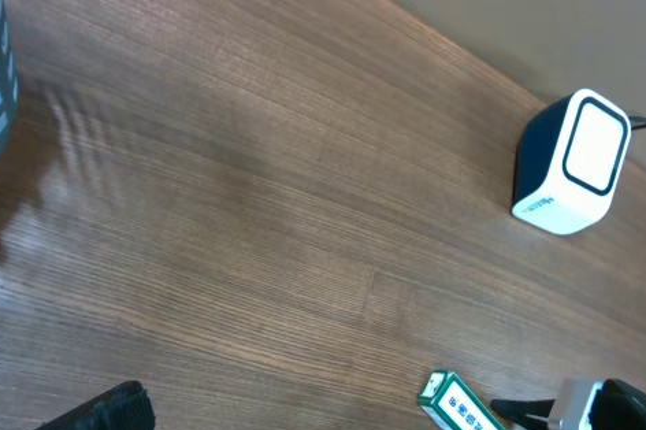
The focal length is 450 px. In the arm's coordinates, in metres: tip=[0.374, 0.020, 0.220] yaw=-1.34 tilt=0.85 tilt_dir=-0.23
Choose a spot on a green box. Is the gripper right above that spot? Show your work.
Green box: at (448, 401)
Where the gripper would land: (214, 383)
Gap right in the image ≈ 0.180 m
Gap up in the image ≈ -0.015 m
Image right, in the arm's axes = (cos(yaw), sin(yaw)) = (cos(-1.34), sin(-1.34)) = (0.229, -0.973)
Image up, in the arm's axes = (-sin(yaw), cos(yaw)) = (0.973, 0.229)
Move = gap right × image right + gap up × image up = 0.180 × (0.229, -0.973) + (-0.015) × (0.973, 0.229) = (0.027, -0.179) m
Goal = tip + move = (0.374, 0.020) + (0.027, -0.179) = (0.401, -0.159) m
Length of the move = √(0.027² + (-0.179)²) = 0.181 m
Lined up (within 0.02 m)? 0.181 ≥ 0.02, so no
